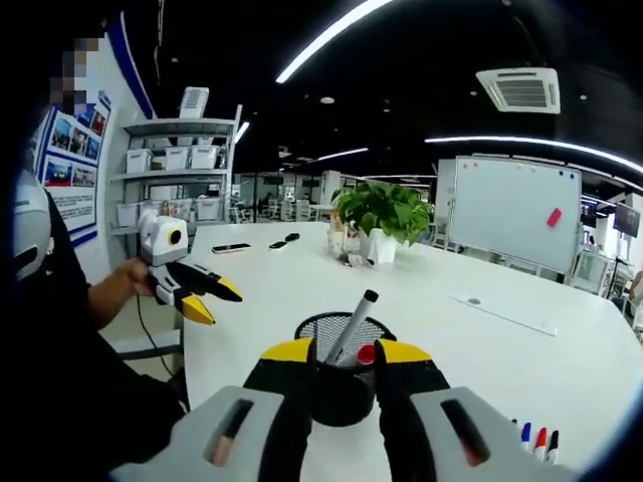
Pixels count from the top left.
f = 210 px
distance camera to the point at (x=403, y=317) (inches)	15
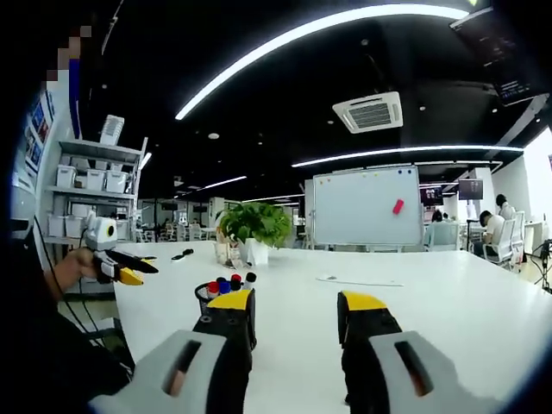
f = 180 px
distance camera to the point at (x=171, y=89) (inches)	72
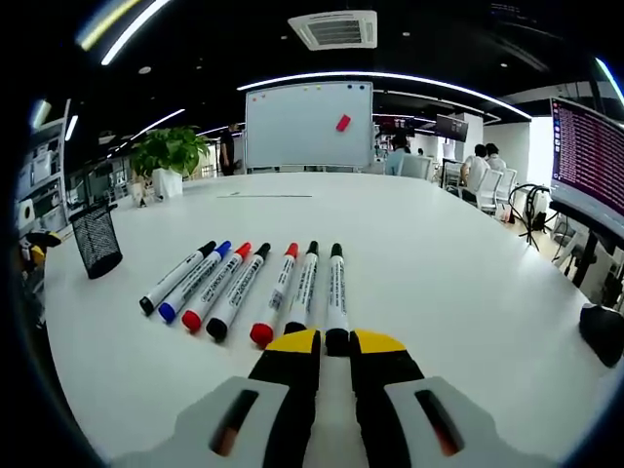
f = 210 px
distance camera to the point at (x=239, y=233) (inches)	11
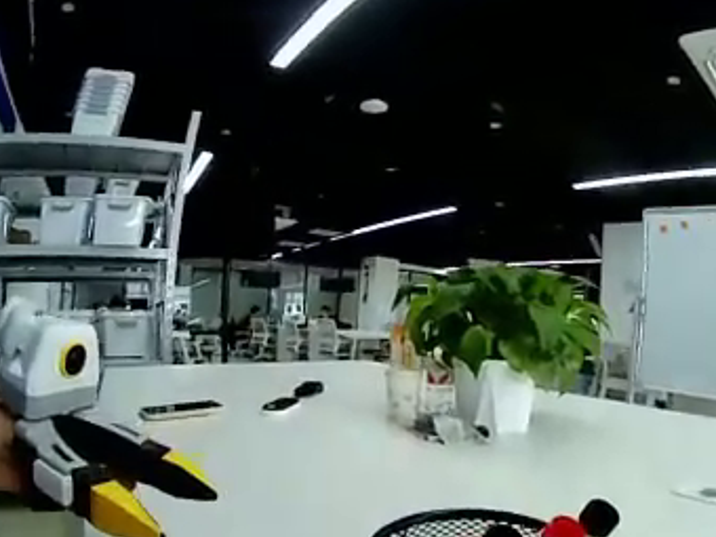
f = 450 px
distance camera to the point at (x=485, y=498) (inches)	16
